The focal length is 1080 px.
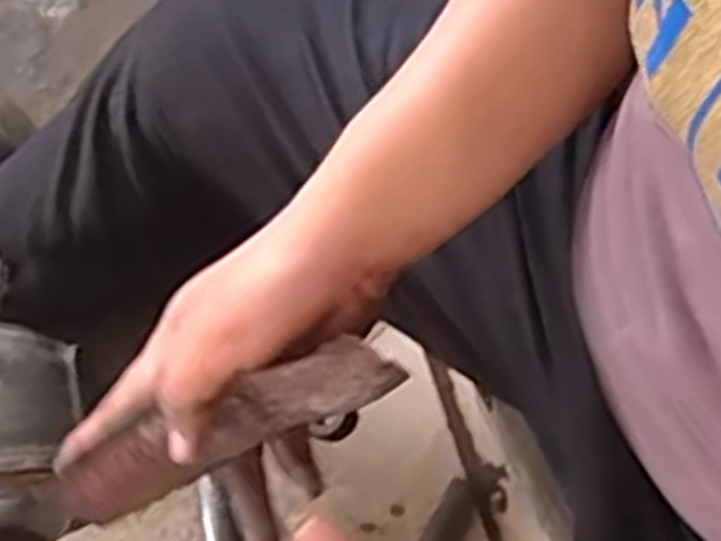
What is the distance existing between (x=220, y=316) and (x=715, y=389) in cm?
20.3

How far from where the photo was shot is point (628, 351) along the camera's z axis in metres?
0.461

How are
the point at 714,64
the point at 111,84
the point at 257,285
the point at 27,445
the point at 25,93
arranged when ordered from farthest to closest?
1. the point at 25,93
2. the point at 111,84
3. the point at 27,445
4. the point at 257,285
5. the point at 714,64

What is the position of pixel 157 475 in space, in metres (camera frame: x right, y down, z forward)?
(-0.096, 0.096, 0.508)

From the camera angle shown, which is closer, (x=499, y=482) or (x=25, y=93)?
(x=499, y=482)

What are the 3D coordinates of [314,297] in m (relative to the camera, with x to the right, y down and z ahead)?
(-0.020, 0.012, 0.476)

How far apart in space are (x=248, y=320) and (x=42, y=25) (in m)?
0.826

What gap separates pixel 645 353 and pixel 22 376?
13.55 inches

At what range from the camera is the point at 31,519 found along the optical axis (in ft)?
2.024

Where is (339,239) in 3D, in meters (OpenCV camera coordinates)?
(-0.009, -0.014, 0.480)

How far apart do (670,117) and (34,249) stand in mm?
581

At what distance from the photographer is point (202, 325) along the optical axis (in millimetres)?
461

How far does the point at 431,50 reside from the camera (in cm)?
51.0

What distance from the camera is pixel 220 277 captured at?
476mm

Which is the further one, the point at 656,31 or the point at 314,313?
the point at 314,313

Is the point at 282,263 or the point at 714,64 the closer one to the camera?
the point at 714,64

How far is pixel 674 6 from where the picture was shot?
0.341m

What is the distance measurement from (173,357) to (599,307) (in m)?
0.190

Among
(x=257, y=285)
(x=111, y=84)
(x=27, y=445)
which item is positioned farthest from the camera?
(x=111, y=84)

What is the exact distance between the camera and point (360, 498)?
0.900 meters

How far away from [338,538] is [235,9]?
415 millimetres

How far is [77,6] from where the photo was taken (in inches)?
46.48

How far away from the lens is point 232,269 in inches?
18.78
